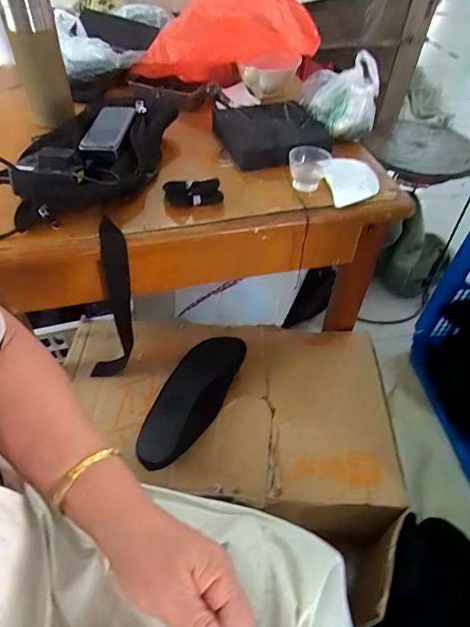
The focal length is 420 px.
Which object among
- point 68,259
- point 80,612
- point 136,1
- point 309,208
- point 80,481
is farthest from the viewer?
point 136,1

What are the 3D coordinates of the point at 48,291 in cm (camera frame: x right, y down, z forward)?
(-24.5, -2.9, 55.5)

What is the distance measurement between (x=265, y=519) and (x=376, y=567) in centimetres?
23.4

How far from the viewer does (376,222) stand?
591mm

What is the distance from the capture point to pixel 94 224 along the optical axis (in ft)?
1.735

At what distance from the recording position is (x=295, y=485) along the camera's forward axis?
2.020 ft

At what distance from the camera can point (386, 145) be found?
1.032 metres

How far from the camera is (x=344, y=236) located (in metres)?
0.613

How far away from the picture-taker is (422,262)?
1.250 metres

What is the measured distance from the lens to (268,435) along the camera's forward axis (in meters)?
0.642

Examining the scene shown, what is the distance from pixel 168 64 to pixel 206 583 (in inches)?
31.35

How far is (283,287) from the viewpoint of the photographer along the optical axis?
104.4 cm

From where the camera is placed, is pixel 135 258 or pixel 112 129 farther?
pixel 112 129

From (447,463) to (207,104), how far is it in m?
0.921

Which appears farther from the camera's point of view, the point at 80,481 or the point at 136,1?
the point at 136,1

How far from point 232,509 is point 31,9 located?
712 millimetres

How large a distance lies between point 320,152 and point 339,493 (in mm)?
484

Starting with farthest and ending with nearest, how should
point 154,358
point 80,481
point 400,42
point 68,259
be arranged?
point 400,42 → point 154,358 → point 68,259 → point 80,481

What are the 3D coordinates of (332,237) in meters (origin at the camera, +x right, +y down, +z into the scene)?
(0.140, -0.109, 0.606)

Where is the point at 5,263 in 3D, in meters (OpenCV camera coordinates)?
(-0.271, -0.060, 0.499)

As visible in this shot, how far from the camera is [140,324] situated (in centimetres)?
78.0

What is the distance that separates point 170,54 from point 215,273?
0.445 meters

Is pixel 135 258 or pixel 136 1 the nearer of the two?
pixel 135 258
